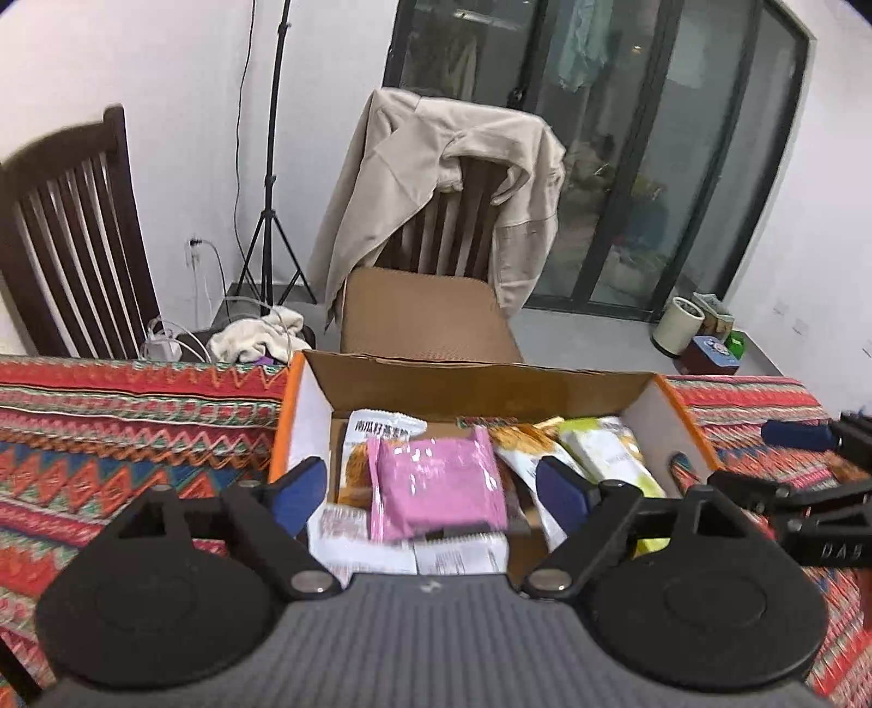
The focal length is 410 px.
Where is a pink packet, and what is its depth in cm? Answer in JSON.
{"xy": [428, 485], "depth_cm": 25.6}
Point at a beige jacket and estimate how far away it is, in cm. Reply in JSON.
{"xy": [410, 141], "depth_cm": 81.1}
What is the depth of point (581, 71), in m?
1.346
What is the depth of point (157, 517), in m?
0.076
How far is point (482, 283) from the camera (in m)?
1.034
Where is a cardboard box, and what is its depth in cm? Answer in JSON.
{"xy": [328, 386], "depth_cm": 30.7}
